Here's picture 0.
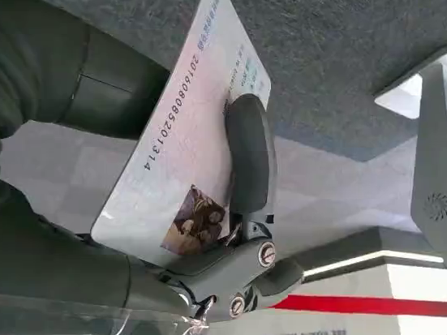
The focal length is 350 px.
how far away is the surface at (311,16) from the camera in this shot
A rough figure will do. 1.1 m
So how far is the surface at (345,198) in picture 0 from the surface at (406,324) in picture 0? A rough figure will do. 1.3 m
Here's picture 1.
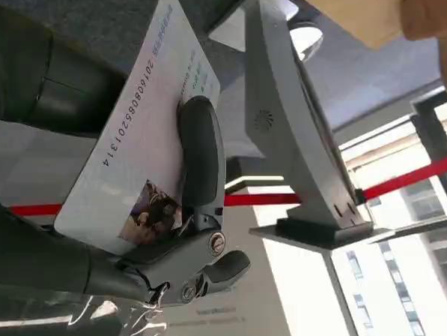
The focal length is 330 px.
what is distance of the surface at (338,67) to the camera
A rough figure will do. 2.3 m
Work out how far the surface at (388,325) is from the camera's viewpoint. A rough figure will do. 3.6 m
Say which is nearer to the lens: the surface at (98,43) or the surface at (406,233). the surface at (98,43)
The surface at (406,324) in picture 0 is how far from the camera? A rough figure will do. 2.8 m
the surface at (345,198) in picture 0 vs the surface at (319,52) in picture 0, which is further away the surface at (345,198) in picture 0
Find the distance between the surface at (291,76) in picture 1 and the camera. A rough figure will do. 1.4 m
